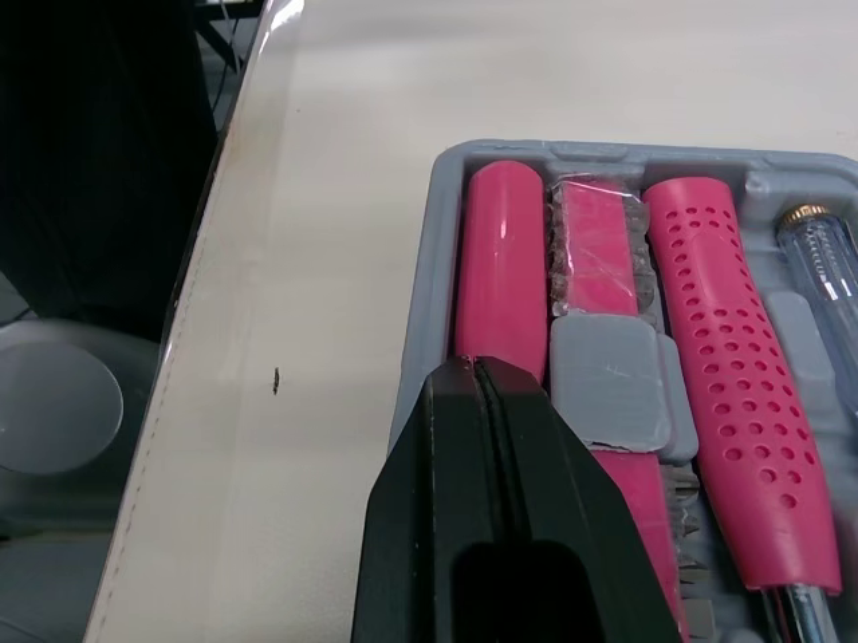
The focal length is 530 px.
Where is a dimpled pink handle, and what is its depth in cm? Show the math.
Location: (717, 389)
Edges: (691, 404), (790, 374)
Size in the image = √((790 - 691)² + (404 - 374)²) = 103 px
True size ≈ 2.1 cm
Depth = focal length · true size / size in the image = 530 · 2.1 / 103 = 10.8 cm
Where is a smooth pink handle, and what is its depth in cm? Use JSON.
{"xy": [499, 268], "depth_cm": 12.0}
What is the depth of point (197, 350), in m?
0.140
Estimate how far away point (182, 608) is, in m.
0.106
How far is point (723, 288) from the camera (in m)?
0.114
